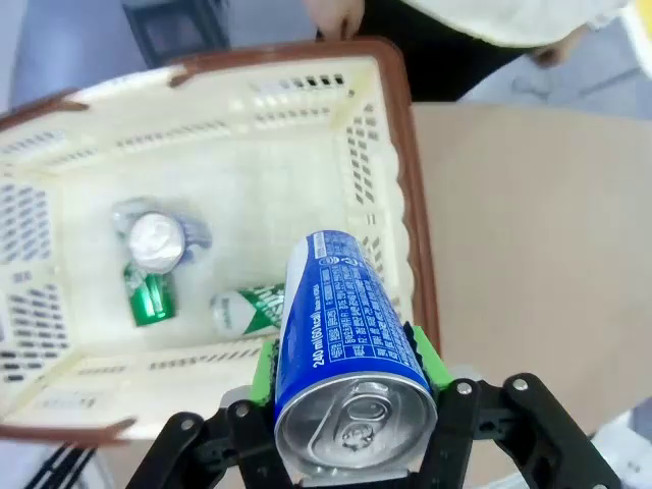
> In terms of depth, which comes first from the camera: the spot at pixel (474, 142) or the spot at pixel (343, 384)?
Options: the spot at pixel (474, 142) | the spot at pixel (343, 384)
the spot at pixel (343, 384)
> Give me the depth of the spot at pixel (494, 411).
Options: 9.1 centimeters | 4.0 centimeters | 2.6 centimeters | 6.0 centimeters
9.1 centimeters
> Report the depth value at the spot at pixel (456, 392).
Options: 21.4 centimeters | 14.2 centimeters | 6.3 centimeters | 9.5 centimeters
9.5 centimeters
